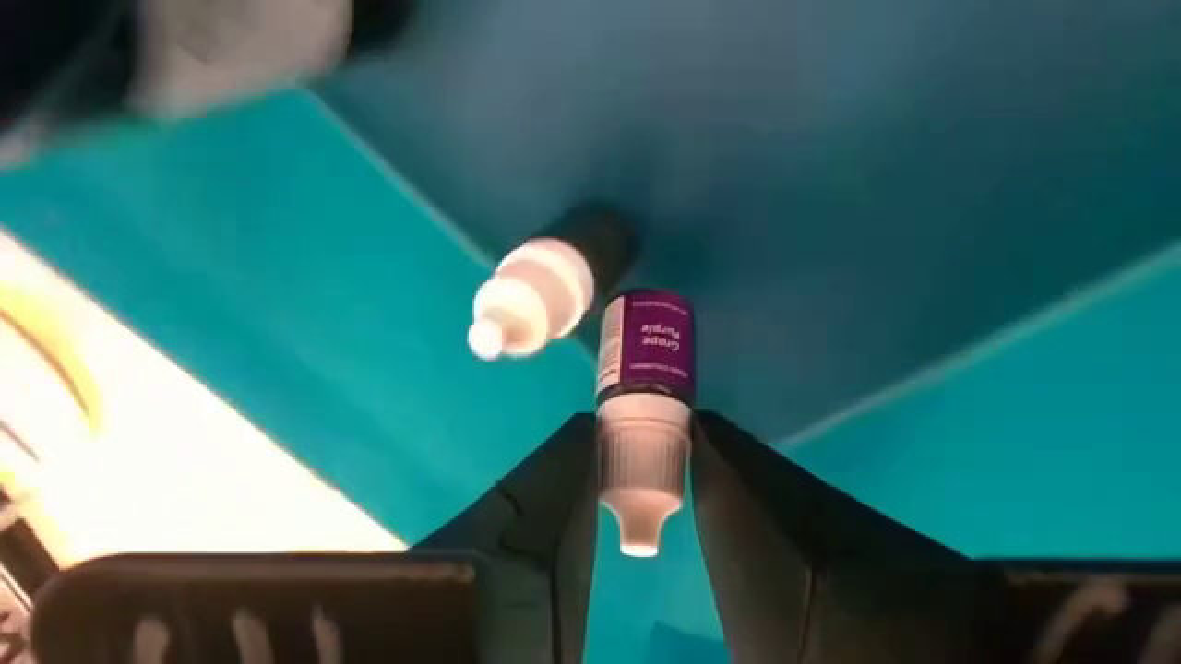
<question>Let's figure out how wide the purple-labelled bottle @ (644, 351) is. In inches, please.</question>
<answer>around 0.6 in</answer>
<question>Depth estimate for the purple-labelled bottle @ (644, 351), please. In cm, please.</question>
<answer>around 10.5 cm</answer>
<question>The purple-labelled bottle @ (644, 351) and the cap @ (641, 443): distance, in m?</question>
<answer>around 0.017 m</answer>
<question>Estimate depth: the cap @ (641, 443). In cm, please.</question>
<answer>around 9.7 cm</answer>
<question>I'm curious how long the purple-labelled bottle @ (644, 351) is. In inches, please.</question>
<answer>around 1.8 in</answer>
